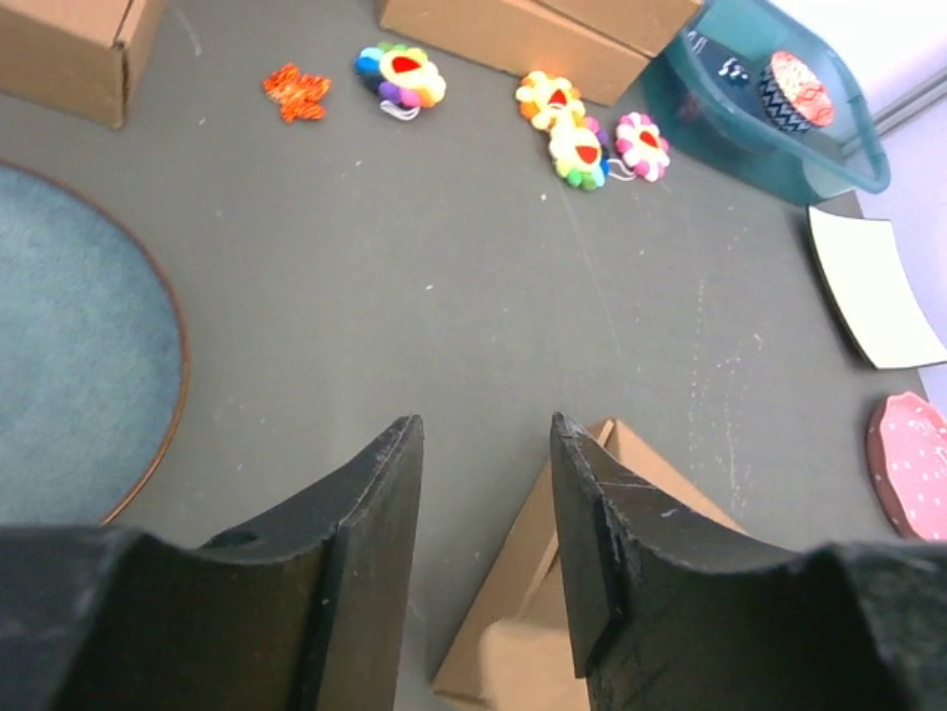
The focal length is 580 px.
Which half of the photo should I crop off to keep the part of the cardboard at (651, 462), right or left?
=> left
Does dragging the blue plate at (74, 371) rightward take it away from the middle of the image?
=> no
